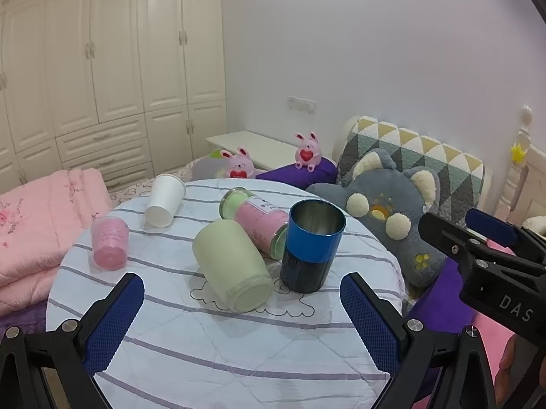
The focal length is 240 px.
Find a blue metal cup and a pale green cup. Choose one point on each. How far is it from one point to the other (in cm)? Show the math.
Blue metal cup: at (313, 248), depth ~ 23.9 cm
Pale green cup: at (232, 265), depth ~ 25.6 cm
Gap across the image ~ 8.8 cm
Depth gap = 25.6 - 23.9 = 1.7 cm
Total distance = sqrt(gap across the image**2 + depth gap**2) = sqrt(8.8**2 + 1.7**2) = 9.0 cm
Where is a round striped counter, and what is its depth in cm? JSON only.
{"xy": [246, 357], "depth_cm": 21.3}
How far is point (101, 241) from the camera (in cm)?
30.6
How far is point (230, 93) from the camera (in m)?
1.982
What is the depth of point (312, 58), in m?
1.170
